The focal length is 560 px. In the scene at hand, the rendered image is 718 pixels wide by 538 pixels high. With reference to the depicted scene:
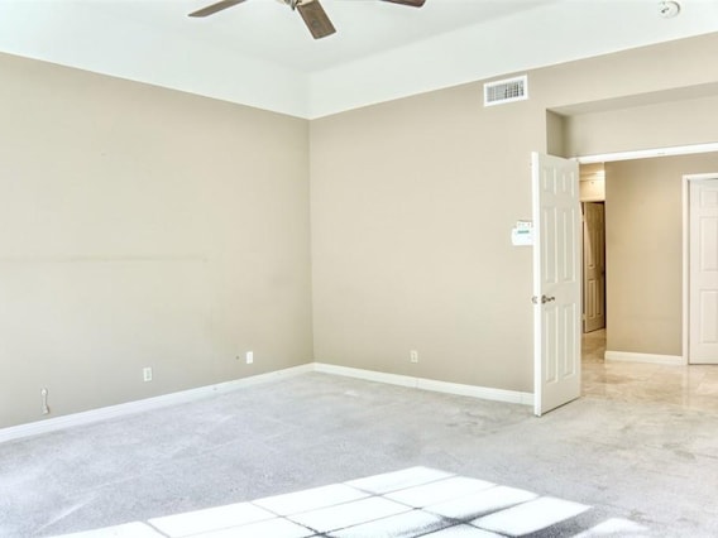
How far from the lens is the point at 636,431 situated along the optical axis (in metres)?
3.96

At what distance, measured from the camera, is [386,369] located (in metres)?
5.68

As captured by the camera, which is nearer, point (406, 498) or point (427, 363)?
point (406, 498)

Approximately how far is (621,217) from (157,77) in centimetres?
526

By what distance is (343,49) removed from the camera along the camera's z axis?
17.6 ft

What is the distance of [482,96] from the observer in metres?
4.93

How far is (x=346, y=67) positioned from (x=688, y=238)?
420cm

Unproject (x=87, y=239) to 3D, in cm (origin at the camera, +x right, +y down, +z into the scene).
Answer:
(-213, -23, 438)

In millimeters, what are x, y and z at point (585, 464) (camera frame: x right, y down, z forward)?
(1351, 1164, 3343)

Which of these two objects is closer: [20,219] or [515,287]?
[20,219]

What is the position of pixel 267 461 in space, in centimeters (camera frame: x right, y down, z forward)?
(-57, 120, 348)

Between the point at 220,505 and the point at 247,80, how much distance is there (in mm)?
4078

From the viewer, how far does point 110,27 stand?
4.43 m

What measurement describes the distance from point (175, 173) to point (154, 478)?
271cm

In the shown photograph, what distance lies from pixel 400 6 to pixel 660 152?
238 cm

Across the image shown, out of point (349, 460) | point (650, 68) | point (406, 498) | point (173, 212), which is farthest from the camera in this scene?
point (173, 212)

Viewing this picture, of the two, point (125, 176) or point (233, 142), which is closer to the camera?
point (125, 176)

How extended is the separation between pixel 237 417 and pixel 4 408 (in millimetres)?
1632

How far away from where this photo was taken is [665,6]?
3912mm

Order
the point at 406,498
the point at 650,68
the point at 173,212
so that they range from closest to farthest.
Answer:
the point at 406,498 → the point at 650,68 → the point at 173,212

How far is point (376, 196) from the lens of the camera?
18.8 ft

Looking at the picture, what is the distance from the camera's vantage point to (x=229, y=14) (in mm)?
4483

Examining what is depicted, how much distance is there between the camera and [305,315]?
20.3ft
